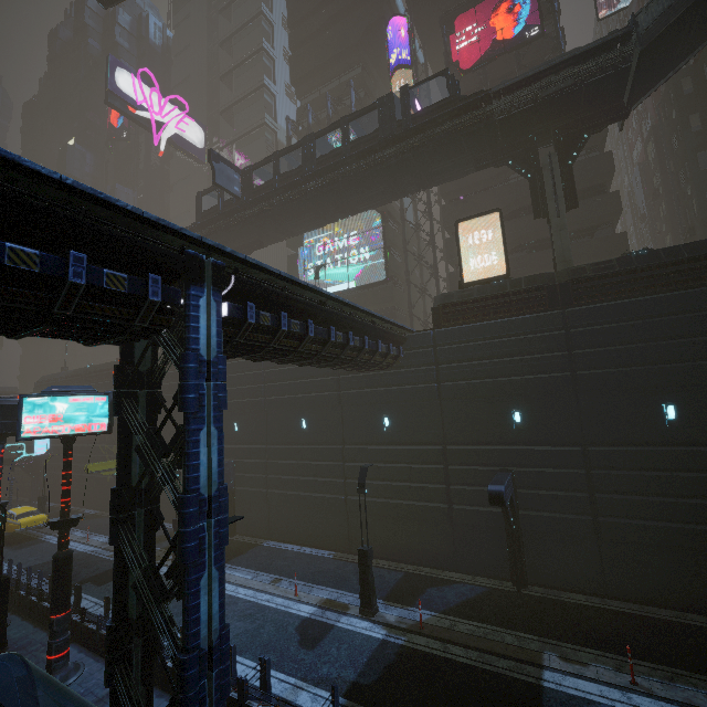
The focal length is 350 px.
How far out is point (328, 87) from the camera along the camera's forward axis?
129ft

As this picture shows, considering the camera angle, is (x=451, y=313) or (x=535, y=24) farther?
(x=535, y=24)

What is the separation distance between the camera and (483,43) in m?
28.0

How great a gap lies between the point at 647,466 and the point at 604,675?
739 cm

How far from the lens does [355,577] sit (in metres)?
17.2

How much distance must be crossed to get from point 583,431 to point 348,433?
11692mm

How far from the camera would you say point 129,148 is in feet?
212

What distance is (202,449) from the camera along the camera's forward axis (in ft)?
25.3

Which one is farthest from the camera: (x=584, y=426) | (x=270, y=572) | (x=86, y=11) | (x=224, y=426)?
(x=86, y=11)

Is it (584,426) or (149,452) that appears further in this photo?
(584,426)

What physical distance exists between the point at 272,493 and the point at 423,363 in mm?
13028

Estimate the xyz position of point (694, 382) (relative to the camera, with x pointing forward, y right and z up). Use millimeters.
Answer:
(13430, 12947, -1112)

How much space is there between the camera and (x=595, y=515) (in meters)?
14.9

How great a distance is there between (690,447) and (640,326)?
4.90 meters

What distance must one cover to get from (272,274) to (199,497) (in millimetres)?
5893

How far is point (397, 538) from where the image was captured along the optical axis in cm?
1875

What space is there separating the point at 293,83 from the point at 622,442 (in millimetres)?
47065

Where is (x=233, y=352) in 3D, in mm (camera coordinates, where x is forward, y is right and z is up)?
(10875, -3687, 17)

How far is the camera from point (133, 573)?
796 cm

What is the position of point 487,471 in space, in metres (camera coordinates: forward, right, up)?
(16.69, 6.34, -5.55)

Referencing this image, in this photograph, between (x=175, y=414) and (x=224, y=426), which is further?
(x=175, y=414)

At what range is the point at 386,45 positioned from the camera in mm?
35031

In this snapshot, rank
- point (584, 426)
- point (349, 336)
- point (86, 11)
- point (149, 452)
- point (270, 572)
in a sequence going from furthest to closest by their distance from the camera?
1. point (86, 11)
2. point (270, 572)
3. point (584, 426)
4. point (349, 336)
5. point (149, 452)
